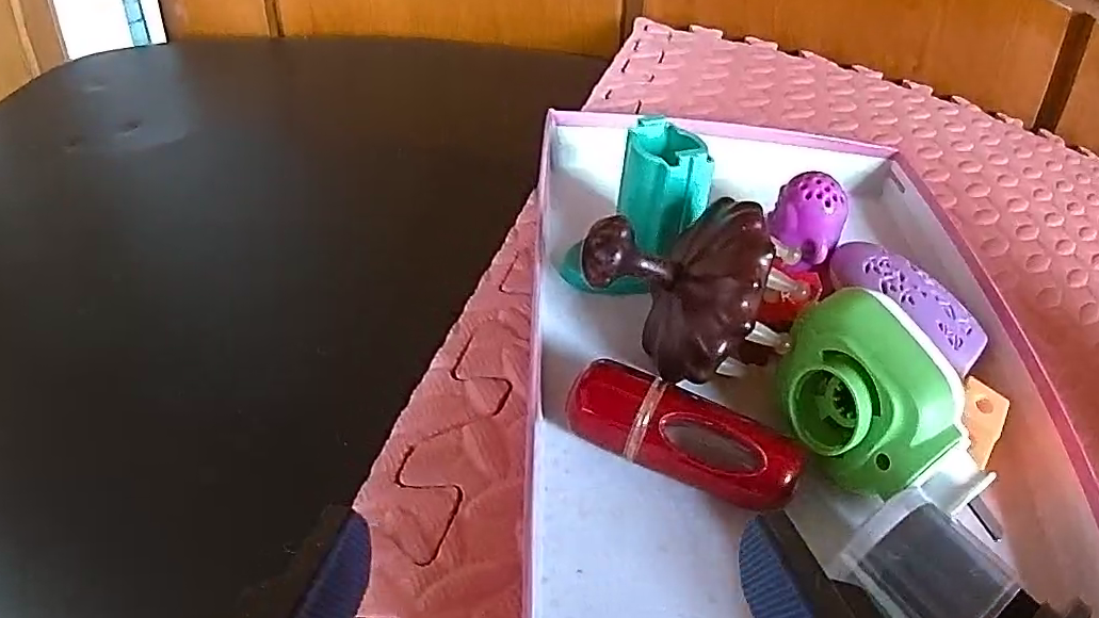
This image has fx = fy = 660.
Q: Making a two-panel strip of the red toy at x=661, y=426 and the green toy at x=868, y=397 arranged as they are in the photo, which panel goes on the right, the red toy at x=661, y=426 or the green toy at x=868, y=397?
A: The green toy
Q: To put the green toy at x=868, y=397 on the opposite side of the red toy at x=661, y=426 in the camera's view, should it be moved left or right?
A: Left
